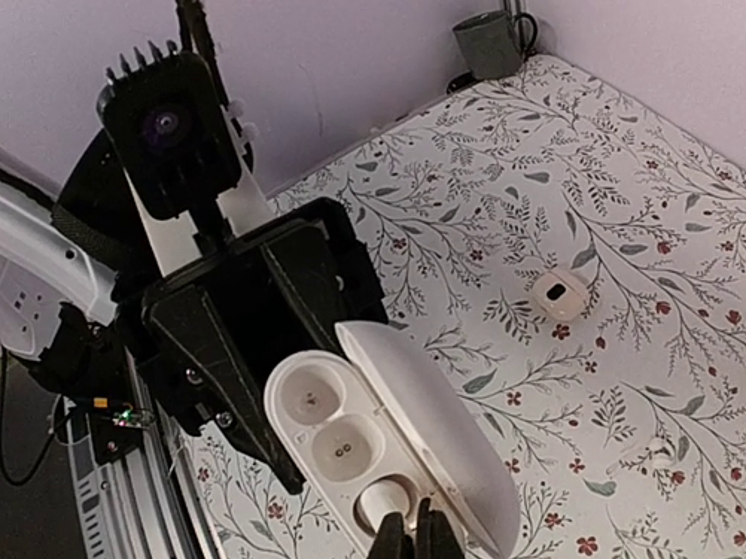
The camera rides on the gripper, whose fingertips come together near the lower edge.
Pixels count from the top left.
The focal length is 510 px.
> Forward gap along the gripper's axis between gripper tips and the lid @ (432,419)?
15 millimetres
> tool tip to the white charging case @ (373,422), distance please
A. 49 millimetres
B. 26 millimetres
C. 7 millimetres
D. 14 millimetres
B
